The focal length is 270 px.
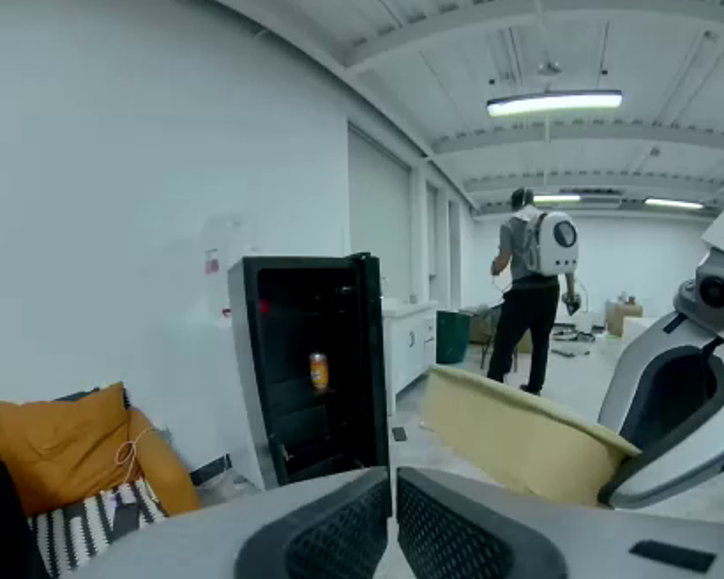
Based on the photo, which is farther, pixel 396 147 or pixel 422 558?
pixel 396 147

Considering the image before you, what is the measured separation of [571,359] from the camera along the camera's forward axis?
2.620 metres

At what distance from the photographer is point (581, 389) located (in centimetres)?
179.3

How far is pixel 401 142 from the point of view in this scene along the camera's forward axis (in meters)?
2.921

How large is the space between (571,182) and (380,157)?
3.191 metres

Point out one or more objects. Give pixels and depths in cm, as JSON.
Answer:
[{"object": "fridge", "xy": [311, 387], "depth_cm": 95.6}]

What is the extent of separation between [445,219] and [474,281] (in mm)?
1532

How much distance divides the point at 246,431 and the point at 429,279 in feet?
11.379

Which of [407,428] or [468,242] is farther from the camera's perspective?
[468,242]

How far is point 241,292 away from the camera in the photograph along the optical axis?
0.713m

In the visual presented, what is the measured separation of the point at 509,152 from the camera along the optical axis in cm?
324.4

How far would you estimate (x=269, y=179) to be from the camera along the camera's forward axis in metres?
1.569

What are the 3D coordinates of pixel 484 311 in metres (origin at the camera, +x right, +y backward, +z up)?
(1.464, -2.980, -0.234)

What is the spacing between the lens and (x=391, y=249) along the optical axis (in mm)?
3059

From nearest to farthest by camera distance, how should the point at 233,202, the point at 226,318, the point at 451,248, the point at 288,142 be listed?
1. the point at 226,318
2. the point at 233,202
3. the point at 288,142
4. the point at 451,248

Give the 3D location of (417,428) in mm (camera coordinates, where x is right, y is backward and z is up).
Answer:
(351, -1526, -886)

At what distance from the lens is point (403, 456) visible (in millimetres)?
1250

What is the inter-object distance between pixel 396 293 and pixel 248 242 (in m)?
2.125
